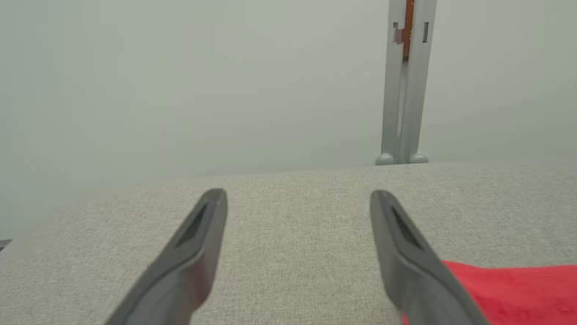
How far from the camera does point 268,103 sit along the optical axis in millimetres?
726

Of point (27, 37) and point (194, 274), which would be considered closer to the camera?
point (194, 274)

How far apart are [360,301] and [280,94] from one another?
52.5 cm

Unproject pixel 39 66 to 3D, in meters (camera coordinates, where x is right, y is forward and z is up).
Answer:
(-0.484, 0.689, 0.188)

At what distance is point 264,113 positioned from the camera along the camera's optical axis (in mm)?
735

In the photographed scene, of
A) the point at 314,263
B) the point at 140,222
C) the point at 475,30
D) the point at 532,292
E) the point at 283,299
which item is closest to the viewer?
the point at 532,292

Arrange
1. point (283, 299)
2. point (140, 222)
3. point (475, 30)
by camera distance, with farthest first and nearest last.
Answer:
1. point (475, 30)
2. point (140, 222)
3. point (283, 299)

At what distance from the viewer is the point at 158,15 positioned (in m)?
0.654

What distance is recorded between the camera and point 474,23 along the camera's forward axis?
0.650 m

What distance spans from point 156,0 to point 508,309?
2.243 ft

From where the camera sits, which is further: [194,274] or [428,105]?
[428,105]

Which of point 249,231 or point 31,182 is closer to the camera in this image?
point 249,231

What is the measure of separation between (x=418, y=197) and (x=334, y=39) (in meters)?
0.403

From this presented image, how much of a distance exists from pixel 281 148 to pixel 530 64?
0.510m

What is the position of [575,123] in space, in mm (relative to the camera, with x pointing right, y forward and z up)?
(597, 732, 82)

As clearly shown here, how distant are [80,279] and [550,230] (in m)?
0.420

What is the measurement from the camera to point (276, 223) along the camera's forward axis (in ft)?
1.148

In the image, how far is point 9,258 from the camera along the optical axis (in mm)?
360

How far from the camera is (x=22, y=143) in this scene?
0.759 meters

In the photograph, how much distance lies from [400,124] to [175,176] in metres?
0.498

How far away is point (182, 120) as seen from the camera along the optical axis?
0.740 m

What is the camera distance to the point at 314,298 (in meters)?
0.261

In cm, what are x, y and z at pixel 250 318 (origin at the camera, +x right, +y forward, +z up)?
(-2.7, 25.0, -11.2)
